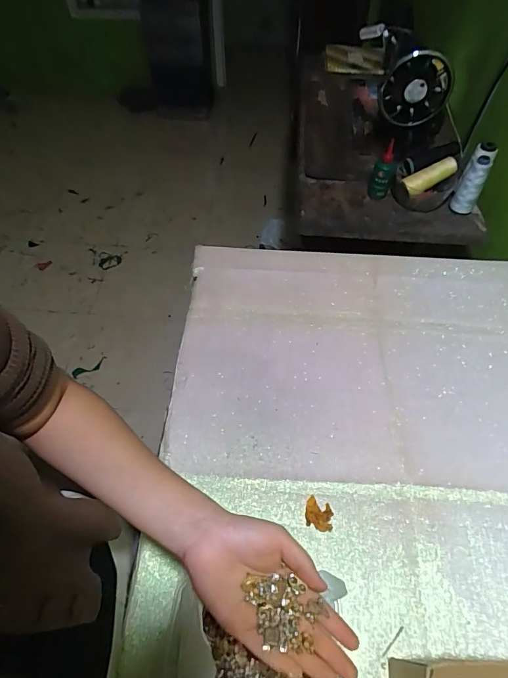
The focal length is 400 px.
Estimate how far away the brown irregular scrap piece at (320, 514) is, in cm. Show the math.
Endpoints: (310, 495), (330, 531)
Physical size ≈ 5.1 cm
Apparent size = sqrt((330 - 310)^2 + (531 - 495)^2) = 41 px
Distance from the camera = focal length * physical size / apparent size = 400 * 5.1 / 41 = 49.8 cm
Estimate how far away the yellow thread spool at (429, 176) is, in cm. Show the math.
Endpoints: (406, 189), (457, 164)
Physical size ≈ 11.8 cm
Apparent size = sqrt((457 - 406)^2 + (189 - 164)^2) = 57 px
Distance from the camera = focal length * physical size / apparent size = 400 * 11.8 / 57 = 82.8 cm
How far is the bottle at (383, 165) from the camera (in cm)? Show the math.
Endpoints: (393, 138), (374, 199)
Physical size ≈ 13.3 cm
Apparent size = sqrt((393 - 374)^2 + (199 - 138)^2) = 64 px
Distance from the camera = focal length * physical size / apparent size = 400 * 13.3 / 64 = 83.1 cm
